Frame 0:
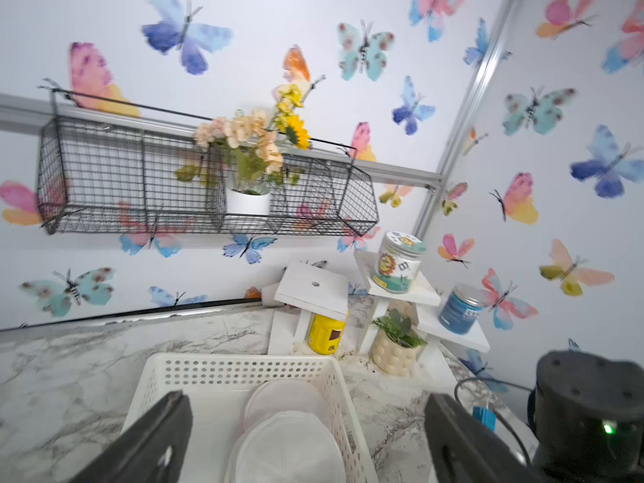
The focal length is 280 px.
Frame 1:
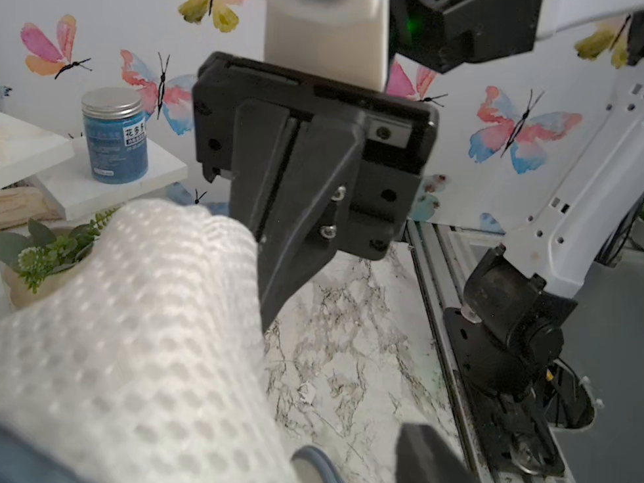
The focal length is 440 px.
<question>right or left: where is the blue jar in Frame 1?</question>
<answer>left</answer>
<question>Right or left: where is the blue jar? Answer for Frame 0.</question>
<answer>right</answer>
